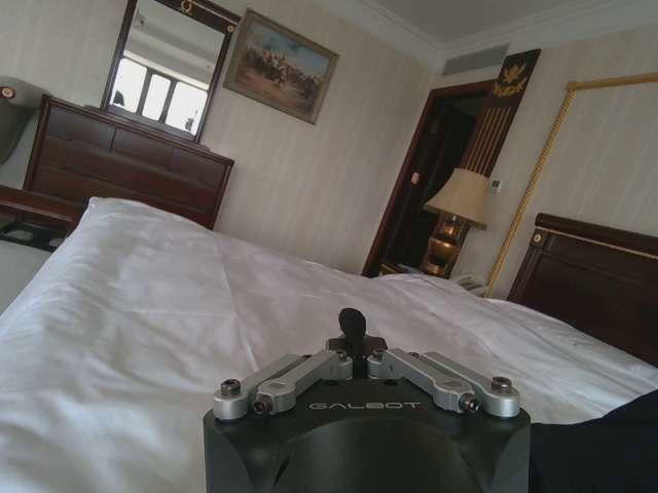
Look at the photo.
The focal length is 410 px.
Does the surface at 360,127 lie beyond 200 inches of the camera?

No

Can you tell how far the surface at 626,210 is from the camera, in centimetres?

197.4 centimetres

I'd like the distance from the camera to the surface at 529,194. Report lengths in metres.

2.485 metres

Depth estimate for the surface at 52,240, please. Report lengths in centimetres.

248.2 centimetres

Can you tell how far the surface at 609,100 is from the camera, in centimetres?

219.7 centimetres

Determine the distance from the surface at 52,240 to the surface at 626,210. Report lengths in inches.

126.5 inches

